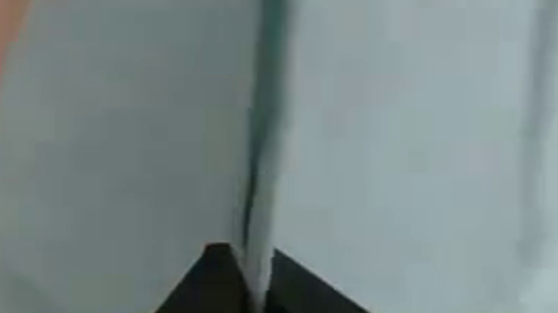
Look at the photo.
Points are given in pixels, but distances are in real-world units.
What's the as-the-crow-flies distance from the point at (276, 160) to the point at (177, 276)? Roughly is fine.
5cm
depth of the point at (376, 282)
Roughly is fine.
25cm
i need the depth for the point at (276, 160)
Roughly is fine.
24cm
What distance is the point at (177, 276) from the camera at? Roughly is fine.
22cm
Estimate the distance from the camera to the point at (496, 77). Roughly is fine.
27cm
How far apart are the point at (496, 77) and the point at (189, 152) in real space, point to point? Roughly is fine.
12cm
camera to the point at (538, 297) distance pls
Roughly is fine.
27cm
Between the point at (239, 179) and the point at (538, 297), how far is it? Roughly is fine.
13cm
